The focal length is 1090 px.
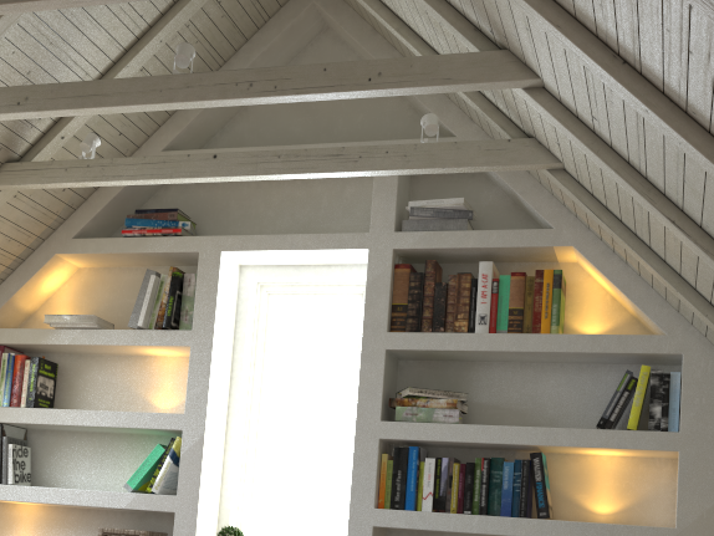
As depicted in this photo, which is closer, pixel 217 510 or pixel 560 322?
pixel 560 322

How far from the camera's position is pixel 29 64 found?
383 centimetres

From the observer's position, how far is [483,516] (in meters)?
3.79

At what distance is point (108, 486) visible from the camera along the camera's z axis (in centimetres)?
443

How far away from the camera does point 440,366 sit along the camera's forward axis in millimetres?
4190

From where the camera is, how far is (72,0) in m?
2.69

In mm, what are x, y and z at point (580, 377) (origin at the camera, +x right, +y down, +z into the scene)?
(815, 403, 4036)

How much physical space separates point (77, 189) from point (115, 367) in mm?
744

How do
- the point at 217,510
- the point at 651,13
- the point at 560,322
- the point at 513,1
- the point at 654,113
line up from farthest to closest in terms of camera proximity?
the point at 217,510, the point at 560,322, the point at 513,1, the point at 654,113, the point at 651,13

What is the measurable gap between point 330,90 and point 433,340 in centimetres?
122

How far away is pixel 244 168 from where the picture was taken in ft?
12.5

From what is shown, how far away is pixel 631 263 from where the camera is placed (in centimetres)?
382

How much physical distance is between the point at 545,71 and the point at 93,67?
187 cm

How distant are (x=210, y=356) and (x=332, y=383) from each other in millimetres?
534

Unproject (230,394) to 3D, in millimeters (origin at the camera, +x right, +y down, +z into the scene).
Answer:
(-511, 511, 4390)

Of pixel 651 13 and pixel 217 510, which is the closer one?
pixel 651 13

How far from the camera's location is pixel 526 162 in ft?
11.6

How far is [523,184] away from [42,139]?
177 centimetres

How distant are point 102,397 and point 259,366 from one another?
686 mm

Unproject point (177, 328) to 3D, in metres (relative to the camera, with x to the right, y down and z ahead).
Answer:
(-0.72, 0.24, 4.37)

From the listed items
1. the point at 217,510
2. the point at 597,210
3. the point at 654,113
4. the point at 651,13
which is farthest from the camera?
the point at 217,510

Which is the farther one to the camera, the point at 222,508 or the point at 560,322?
the point at 222,508

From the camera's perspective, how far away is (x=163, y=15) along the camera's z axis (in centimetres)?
412
